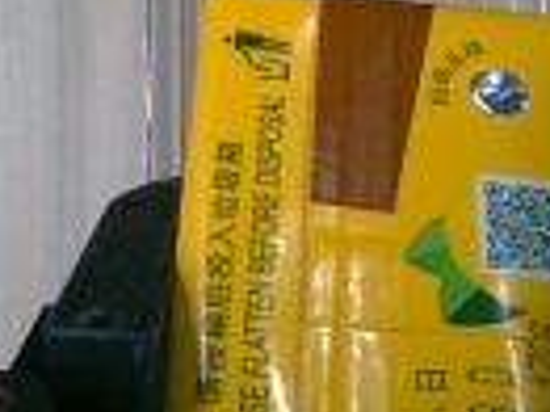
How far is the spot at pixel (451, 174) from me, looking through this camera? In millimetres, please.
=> 76
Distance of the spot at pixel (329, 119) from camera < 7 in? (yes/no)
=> Yes.
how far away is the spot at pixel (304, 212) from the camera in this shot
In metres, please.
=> 0.076
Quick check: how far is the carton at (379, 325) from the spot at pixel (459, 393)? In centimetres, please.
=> 0.8
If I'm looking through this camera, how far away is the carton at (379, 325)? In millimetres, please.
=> 73
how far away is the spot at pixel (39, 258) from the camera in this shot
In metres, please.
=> 0.280
